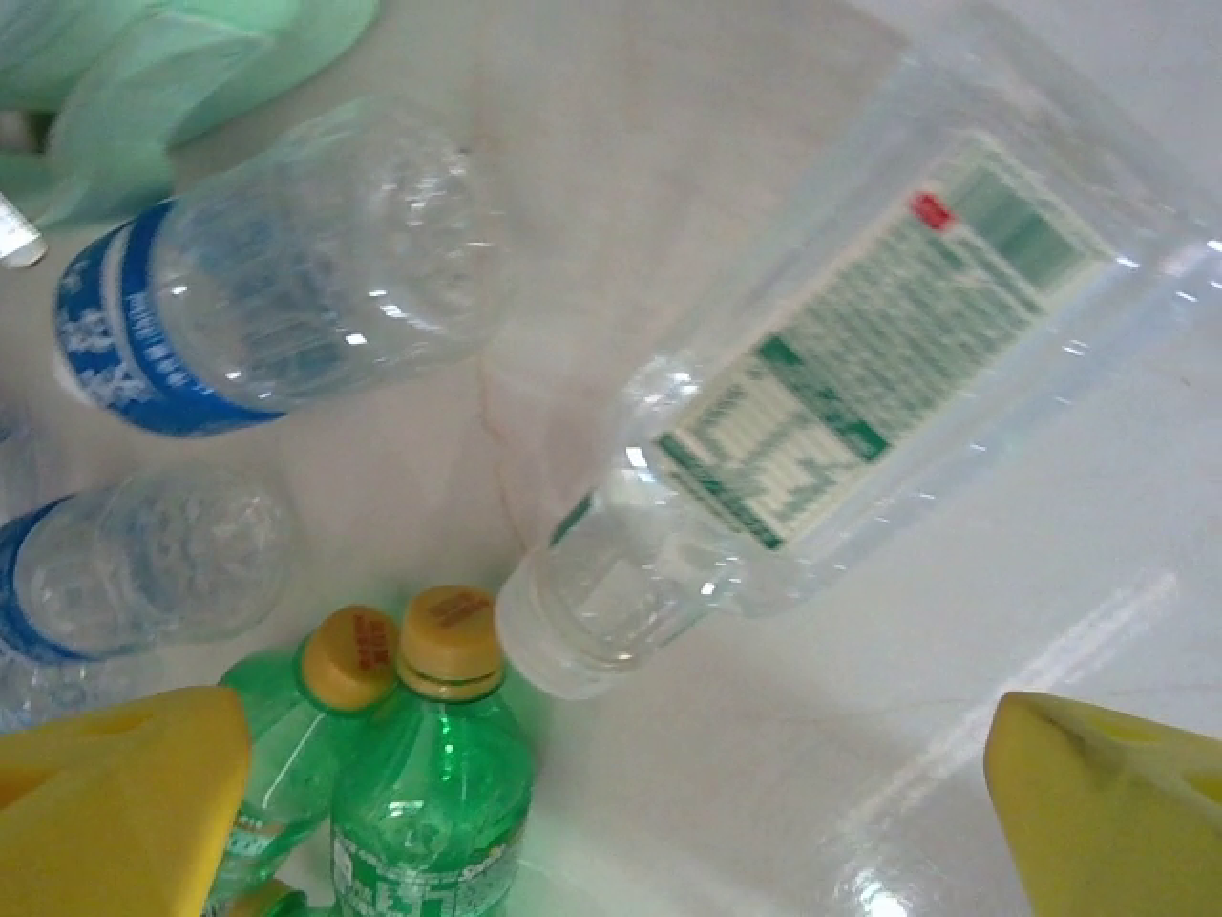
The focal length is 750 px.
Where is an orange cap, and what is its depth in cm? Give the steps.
Location: (346, 658)
Edge pixels: (345, 711), (350, 606)
Apparent size = √((350 - 345)² + (711 - 606)²) = 105 px
Physical size ≈ 3.2 cm
Depth = focal length · physical size / apparent size = 750 · 3.2 / 105 = 22.9 cm
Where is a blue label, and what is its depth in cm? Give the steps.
Location: (111, 339)
Edge pixels: (98, 239), (197, 435)
Apparent size = √((197 - 98)² + (435 - 239)²) = 220 px
Physical size ≈ 5.5 cm
Depth = focal length · physical size / apparent size = 750 · 5.5 / 220 = 18.8 cm
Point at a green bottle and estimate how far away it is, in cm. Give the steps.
Location: (430, 807)
Edge pixels: (361, 751), (529, 751)
Apparent size = 529 - 361 = 168 px
Physical size ≈ 5.0 cm
Depth = focal length · physical size / apparent size = 750 · 5.0 / 168 = 22.3 cm
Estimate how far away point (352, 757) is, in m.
0.22
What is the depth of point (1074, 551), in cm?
16.5
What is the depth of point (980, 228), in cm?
10.2
